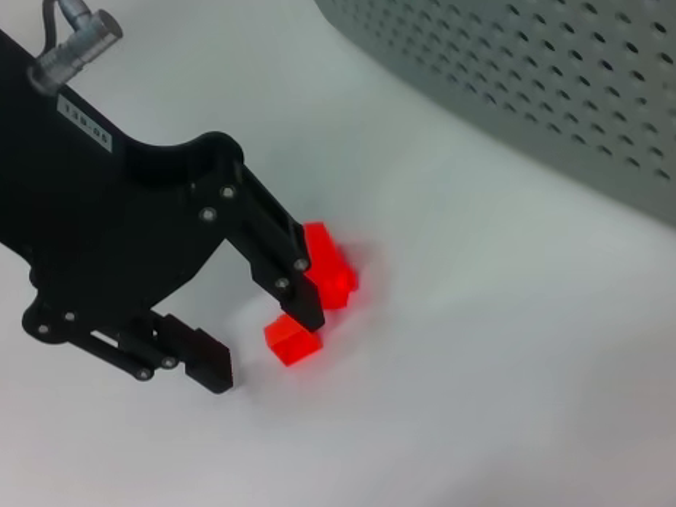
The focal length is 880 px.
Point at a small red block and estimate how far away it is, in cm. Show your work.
Pixel: (290, 340)
Edges: (278, 319), (305, 357)
Size in pixels = √((305 - 278)² + (357 - 319)²) = 47 px
Actual size ≈ 1.7 cm
Distance = focal length × actual size / size in pixels = 880 × 1.7 / 47 = 31.8 cm
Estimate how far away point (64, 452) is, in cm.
34.2
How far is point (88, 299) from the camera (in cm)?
26.1
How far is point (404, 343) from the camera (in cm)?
30.3
